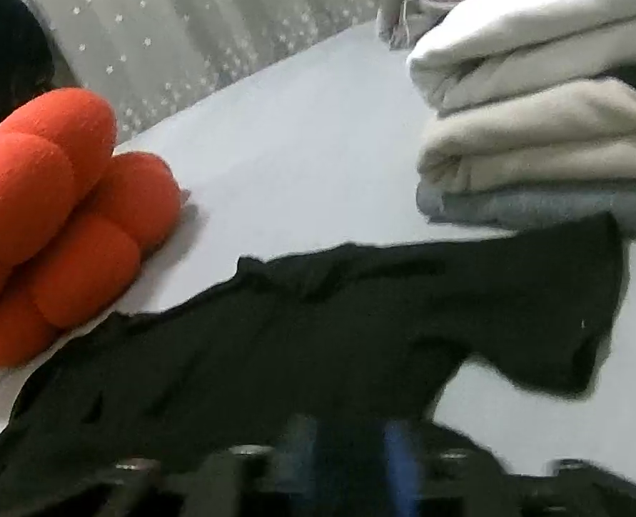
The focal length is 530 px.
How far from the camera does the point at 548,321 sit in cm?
23.3

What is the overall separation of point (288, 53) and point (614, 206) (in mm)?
2158

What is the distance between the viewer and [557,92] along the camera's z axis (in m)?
0.252

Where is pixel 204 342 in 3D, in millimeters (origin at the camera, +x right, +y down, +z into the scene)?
(-82, 59, 371)

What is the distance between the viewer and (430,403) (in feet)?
0.781

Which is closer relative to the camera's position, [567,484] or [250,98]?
[567,484]

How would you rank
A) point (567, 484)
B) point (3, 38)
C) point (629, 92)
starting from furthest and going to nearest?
point (3, 38), point (629, 92), point (567, 484)

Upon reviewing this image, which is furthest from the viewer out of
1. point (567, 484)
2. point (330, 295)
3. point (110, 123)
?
point (110, 123)

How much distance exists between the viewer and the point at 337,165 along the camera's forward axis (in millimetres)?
541

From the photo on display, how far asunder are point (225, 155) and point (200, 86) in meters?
1.709

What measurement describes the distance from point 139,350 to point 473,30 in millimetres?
336

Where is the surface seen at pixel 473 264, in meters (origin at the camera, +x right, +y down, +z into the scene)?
(0.087, 0.003, 0.290)

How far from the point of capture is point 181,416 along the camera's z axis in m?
0.315

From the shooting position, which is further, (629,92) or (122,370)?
(122,370)

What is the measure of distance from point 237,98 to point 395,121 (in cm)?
69.1

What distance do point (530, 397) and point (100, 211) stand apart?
1.589 feet

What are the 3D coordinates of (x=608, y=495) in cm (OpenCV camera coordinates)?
(4.8, 3.9, 7.2)

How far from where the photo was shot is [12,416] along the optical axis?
0.412 metres

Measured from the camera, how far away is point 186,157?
914 millimetres

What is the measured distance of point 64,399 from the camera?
1.296 ft

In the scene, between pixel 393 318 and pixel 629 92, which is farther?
pixel 393 318

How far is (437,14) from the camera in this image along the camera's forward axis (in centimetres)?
78.7

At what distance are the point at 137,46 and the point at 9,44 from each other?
0.639 m
